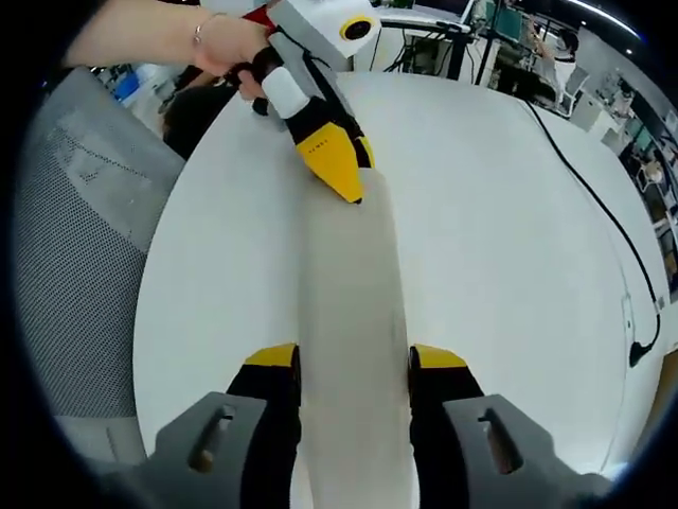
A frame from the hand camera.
what depth is the spot at (x=336, y=169) at
A rough figure will do. Answer: 13 cm
what depth is the spot at (x=514, y=164) at
A rough figure will do. Answer: 20 cm
what depth is the spot at (x=273, y=67) at
A rough figure will do. Answer: 10 cm
